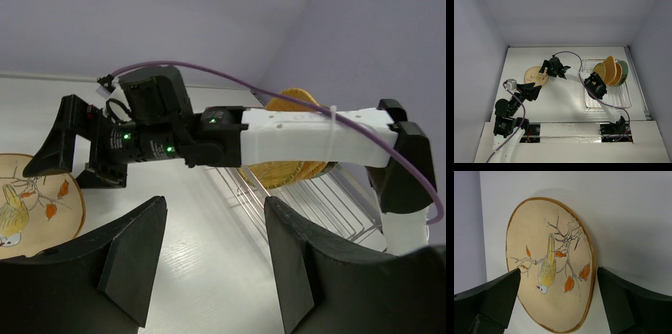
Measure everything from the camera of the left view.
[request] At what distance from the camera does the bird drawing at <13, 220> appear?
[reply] Somewhere near 36.9 centimeters.
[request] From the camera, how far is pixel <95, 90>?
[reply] The depth is 65.8 centimeters.
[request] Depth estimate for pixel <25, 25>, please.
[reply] 54.5 centimeters or so.
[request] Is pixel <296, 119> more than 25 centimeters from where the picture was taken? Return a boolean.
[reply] True
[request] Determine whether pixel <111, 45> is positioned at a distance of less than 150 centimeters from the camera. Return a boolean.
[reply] True
